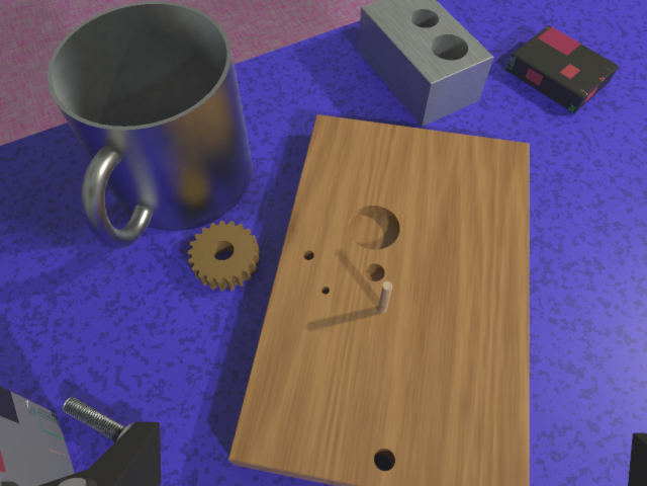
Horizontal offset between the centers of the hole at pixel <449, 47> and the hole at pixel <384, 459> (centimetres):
24.6
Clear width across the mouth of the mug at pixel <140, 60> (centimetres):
8.4
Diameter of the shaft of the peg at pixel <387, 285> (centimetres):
0.4
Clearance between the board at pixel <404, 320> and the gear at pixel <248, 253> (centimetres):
1.4
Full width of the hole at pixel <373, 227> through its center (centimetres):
2.9
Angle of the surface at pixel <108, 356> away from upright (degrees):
90
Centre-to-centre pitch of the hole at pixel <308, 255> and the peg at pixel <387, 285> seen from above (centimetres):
4.9
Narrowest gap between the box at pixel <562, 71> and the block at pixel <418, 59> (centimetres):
3.3
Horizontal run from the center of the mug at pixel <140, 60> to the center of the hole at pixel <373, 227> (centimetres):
12.8
